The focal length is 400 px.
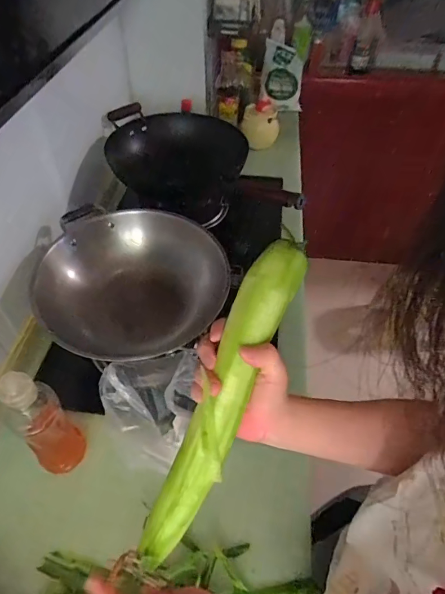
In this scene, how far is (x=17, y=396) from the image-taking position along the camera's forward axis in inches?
18.65

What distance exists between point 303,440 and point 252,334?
0.397 ft

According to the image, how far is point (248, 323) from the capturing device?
35.7 cm

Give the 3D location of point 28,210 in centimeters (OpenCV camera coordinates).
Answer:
(-42.7, -19.1, 85.5)

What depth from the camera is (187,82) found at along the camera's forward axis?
1.12 meters

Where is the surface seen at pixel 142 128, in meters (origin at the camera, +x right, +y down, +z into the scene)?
(-0.218, -0.457, 1.057)

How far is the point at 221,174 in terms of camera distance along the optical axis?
1123 millimetres

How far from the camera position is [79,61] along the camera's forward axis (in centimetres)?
102.7

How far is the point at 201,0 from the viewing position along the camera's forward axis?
2.697ft

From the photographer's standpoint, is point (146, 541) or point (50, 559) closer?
point (146, 541)

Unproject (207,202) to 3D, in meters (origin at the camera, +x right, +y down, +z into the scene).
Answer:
(-0.043, -0.275, 1.140)

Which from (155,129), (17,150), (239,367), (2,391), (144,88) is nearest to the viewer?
(239,367)

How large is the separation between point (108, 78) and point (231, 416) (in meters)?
1.08

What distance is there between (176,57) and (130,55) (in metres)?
0.14

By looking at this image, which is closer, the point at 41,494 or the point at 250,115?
the point at 41,494

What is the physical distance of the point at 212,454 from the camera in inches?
13.80

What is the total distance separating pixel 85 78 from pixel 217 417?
3.495ft

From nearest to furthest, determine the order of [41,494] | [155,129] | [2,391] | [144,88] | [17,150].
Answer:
[2,391]
[41,494]
[17,150]
[155,129]
[144,88]

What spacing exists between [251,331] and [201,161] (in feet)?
2.80

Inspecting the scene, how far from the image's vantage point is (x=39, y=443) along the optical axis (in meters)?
0.54

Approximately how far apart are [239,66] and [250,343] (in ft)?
4.52

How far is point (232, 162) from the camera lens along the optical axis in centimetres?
110.8

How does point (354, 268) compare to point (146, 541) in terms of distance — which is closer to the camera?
point (146, 541)
